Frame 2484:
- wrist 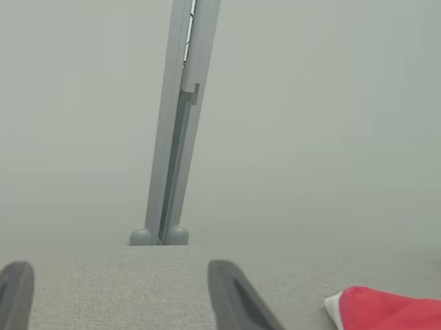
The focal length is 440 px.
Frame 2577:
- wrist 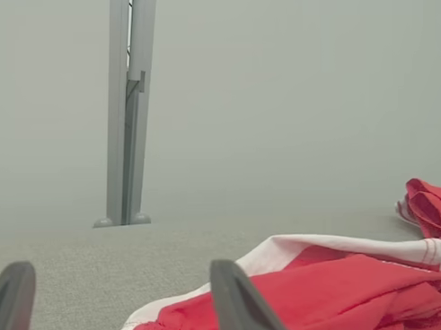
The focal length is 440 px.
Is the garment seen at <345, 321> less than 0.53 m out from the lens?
Yes.

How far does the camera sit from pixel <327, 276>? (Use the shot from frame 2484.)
Estimated at 0.462 m.

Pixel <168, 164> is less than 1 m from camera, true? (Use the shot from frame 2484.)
Yes.

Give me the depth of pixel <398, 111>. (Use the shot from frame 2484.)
0.899 m from the camera.

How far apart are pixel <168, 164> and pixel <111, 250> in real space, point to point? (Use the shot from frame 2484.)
0.346 m or so.

